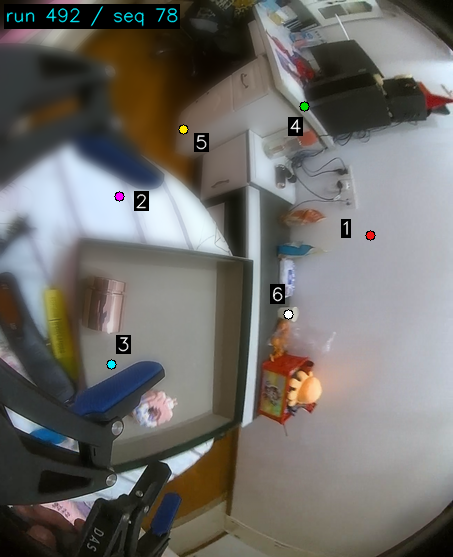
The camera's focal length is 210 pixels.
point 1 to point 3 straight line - 1073 millimetres.
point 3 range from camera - 220 millimetres.
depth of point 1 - 832 millimetres.
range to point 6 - 1019 millimetres.
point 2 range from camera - 228 millimetres.
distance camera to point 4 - 652 millimetres.
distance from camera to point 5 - 1013 millimetres.
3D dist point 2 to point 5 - 1076 millimetres.
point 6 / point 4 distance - 980 millimetres.
